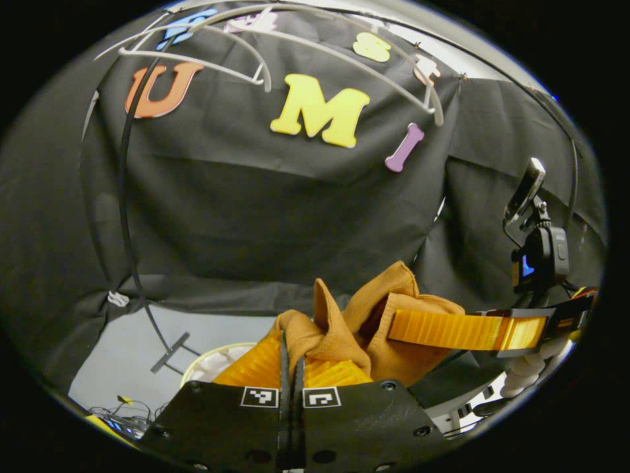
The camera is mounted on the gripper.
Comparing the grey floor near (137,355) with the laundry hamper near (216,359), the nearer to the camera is the laundry hamper.
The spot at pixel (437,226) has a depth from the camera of 0.962 m.
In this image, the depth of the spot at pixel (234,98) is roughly 0.524 m.
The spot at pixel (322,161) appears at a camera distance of 0.719 m.
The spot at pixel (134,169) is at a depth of 0.521 m.
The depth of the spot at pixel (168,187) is 0.621 m.
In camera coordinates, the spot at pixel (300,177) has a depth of 0.729 m.
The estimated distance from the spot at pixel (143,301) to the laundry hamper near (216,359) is 0.292 m.
